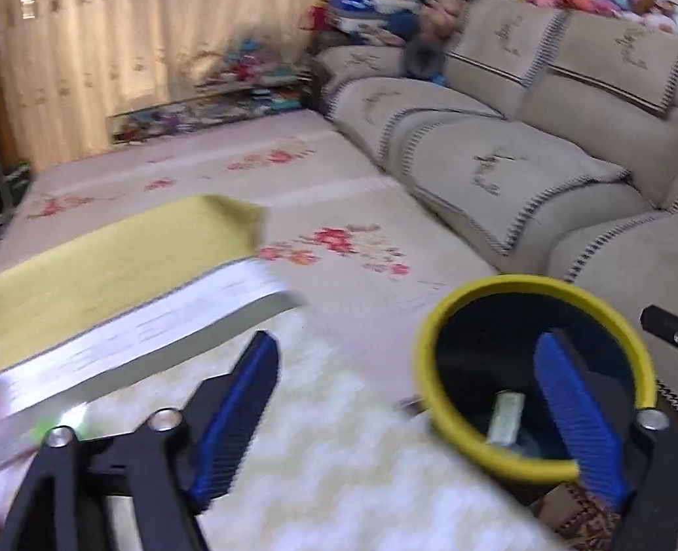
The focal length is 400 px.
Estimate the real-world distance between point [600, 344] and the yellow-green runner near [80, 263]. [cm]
54.8 cm
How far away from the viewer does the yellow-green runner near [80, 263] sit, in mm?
344 mm
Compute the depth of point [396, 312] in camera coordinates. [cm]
103.7 cm
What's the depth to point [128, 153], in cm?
200.1 cm
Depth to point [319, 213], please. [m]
1.412 m
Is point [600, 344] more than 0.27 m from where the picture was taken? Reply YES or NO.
YES
